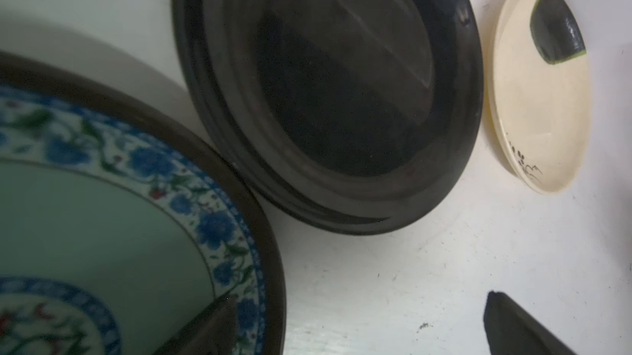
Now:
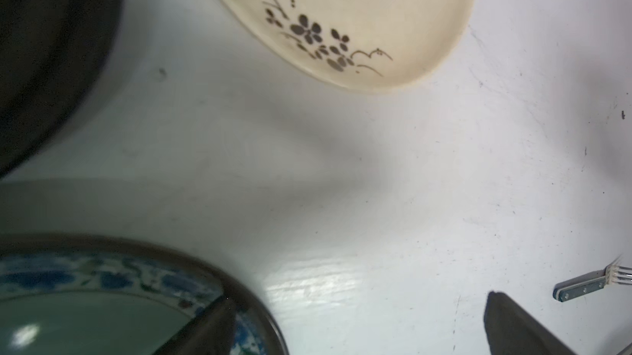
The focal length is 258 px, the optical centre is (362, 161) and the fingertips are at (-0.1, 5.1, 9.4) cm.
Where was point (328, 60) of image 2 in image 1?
[522, 169]
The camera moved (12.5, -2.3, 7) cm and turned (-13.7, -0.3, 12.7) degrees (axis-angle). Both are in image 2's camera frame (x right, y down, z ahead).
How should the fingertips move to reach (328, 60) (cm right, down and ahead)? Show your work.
In image 1: (522, 169)
Lens distortion: small
Corrected for the turn = (522, 169) rotated by (13.7, 0.3, -12.7) degrees = (521, 69)
Shift in x = 521 − 328 = 193 px
Pixels from centre = 521 − 362 = 159 px
Depth = (focal length × move right − pixels from centre × move ahead) / shift = (258 × 12.5 − 159 × 7) / 193 = (3225 − 1113) / 193 = 2112 / 193 = 10.9 cm
Right of the camera ≈ -1.4 cm
Down from the camera ≈ -4.0 cm
Offset = (right, down, depth) − fingertips = (-1.4, -4.0, 10.9) − (-0.1, 5.1, 9.4) = (-1.3, -9.1, 1.5) cm
Would closing now pinch that exact spot? no
